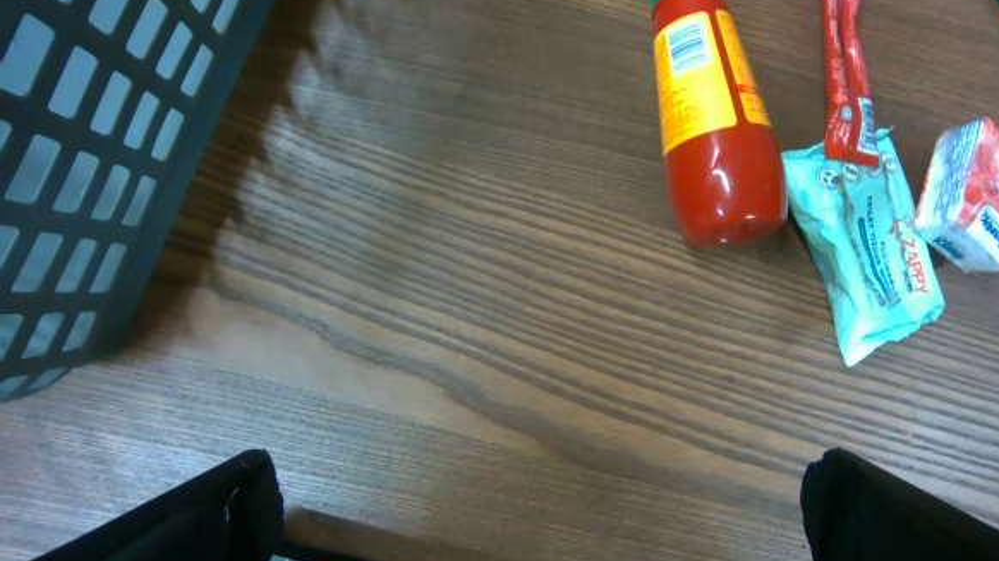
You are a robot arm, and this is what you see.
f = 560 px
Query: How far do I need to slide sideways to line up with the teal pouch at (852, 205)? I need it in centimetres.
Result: 17.1 centimetres to the right
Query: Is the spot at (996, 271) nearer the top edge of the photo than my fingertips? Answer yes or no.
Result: yes
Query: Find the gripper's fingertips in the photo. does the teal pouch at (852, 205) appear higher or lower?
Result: higher
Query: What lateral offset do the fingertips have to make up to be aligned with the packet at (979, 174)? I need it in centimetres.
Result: 23.8 centimetres to the right
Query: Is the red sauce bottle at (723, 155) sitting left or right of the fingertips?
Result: right
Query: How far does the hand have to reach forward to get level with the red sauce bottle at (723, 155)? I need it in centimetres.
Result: 21.3 centimetres
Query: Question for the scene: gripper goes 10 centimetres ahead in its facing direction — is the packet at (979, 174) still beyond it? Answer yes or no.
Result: yes
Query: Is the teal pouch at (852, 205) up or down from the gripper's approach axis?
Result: down
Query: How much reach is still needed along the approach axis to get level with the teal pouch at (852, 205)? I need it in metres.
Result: 0.230 metres
